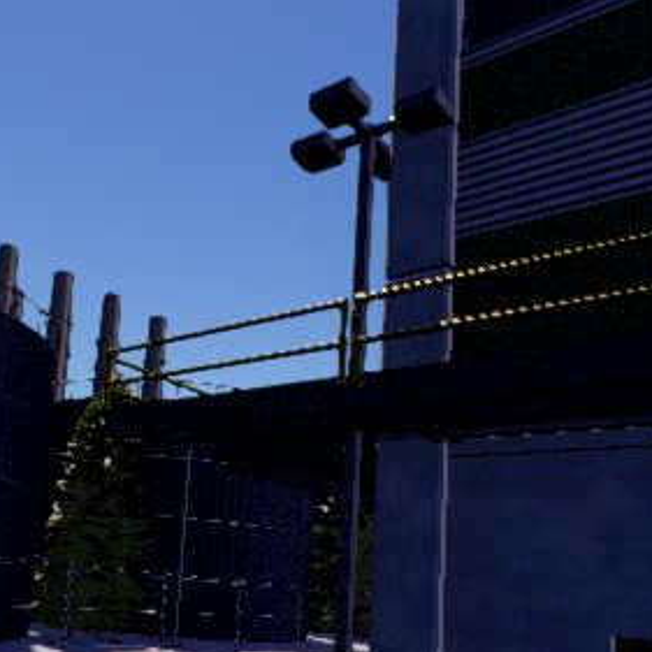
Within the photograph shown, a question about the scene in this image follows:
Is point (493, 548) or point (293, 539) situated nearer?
point (493, 548)

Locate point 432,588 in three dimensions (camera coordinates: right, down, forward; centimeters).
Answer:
(143, 359, 1014)

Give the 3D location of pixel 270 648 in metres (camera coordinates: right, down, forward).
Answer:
(-2.52, 15.53, 33.96)

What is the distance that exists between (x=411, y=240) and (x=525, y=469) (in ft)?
12.7

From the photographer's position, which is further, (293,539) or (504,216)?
(293,539)

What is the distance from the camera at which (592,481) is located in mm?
9921

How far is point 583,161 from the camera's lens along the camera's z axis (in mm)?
11471

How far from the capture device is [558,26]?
12.4 meters

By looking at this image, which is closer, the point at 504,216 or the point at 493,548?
the point at 493,548

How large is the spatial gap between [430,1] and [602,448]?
7555 mm

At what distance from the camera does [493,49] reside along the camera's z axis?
12809 millimetres

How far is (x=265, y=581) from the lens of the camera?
38.1 metres

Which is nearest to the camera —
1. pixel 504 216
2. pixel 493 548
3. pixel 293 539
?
pixel 493 548

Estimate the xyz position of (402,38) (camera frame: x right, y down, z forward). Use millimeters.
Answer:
(999, -4357, 13501)

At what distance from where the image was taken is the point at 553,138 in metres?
11.8

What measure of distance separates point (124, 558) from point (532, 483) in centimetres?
2674

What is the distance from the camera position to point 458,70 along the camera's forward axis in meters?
12.9

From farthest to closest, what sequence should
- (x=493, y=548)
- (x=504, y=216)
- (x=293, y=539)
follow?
(x=293, y=539), (x=504, y=216), (x=493, y=548)

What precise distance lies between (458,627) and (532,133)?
6930mm

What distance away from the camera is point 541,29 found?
12490 mm

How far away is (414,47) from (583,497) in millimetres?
7486

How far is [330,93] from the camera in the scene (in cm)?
1183

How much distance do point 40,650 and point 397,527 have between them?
59.2 ft
